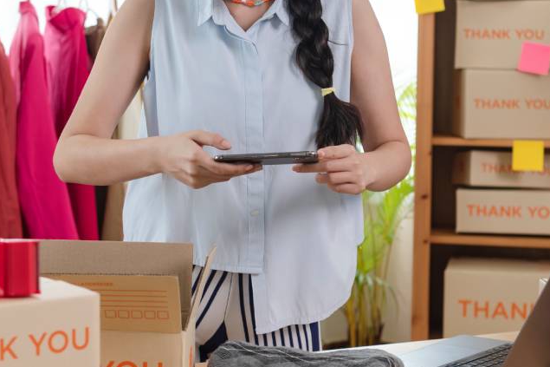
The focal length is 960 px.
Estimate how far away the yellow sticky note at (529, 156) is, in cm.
314.8
